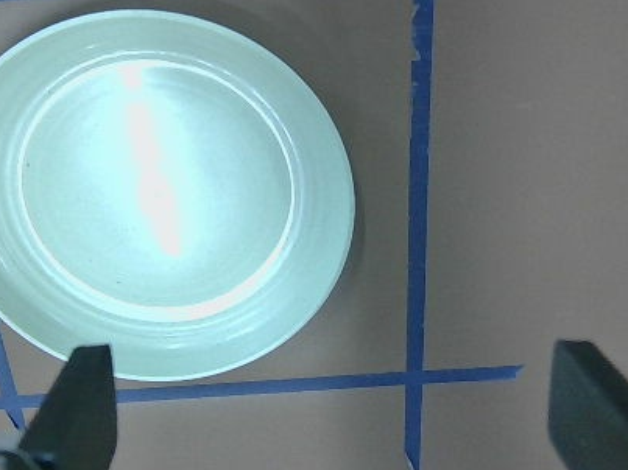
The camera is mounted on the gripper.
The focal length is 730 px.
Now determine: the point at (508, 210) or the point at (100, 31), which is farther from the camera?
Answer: the point at (508, 210)
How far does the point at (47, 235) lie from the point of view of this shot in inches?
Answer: Looks like 14.5 inches.
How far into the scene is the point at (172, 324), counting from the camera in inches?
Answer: Roughly 15.5 inches from the viewpoint.
